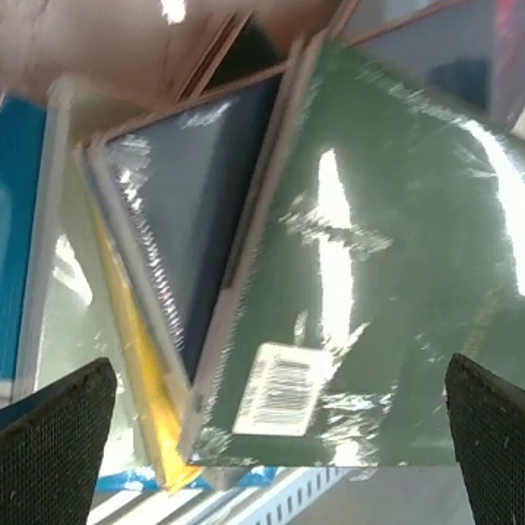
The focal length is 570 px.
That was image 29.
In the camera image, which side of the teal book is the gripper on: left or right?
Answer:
left
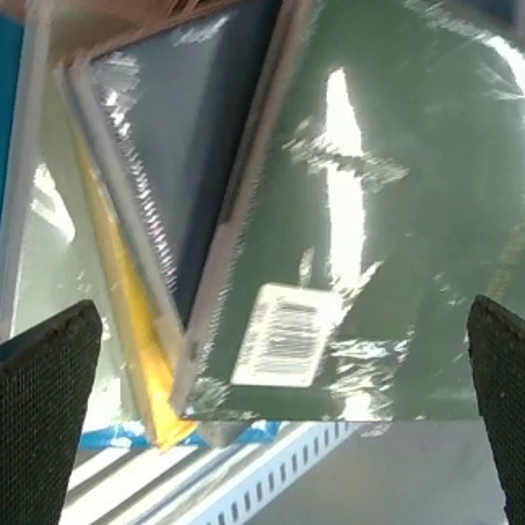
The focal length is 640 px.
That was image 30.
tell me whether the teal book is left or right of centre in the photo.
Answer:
right
